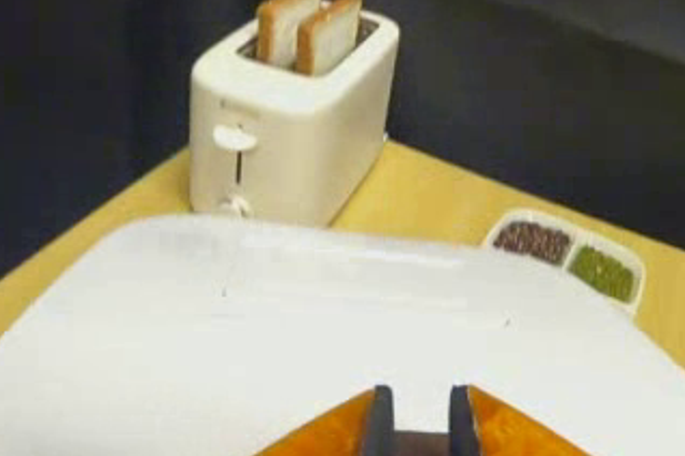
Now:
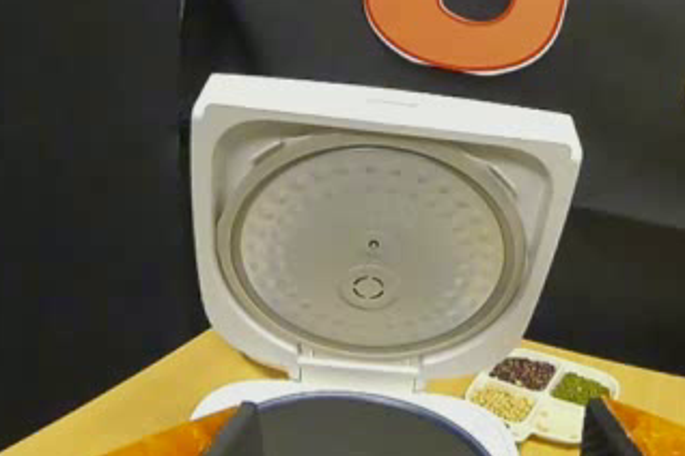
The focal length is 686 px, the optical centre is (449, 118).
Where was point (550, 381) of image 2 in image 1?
[565, 256]
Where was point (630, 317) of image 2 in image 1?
[661, 181]
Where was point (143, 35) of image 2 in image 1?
out of view
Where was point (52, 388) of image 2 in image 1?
out of view
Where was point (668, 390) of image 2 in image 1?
out of view
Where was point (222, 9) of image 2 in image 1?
out of view
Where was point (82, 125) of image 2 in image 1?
out of view
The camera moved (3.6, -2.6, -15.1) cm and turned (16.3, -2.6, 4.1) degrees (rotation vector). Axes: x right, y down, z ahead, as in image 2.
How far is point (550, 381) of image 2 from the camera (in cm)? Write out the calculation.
In image 1: (565, 256)
Lens distortion: too large to triangulate
Depth ~ 67.2 cm
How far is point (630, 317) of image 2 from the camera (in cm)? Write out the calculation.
In image 1: (661, 181)
Lens distortion: too large to triangulate
Depth ~ 81.9 cm
